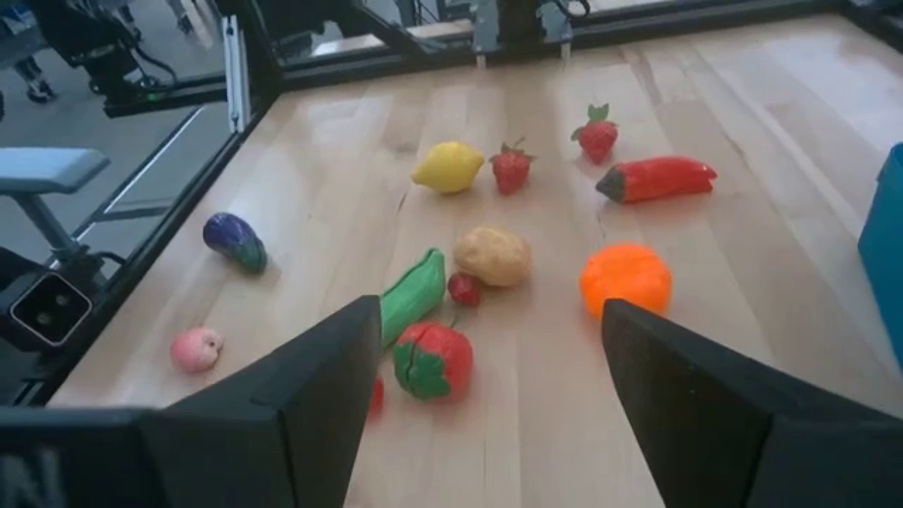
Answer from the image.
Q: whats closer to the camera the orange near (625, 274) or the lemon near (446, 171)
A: orange
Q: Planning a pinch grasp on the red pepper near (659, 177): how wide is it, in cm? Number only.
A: 3.1
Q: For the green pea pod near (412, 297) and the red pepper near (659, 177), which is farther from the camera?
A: red pepper
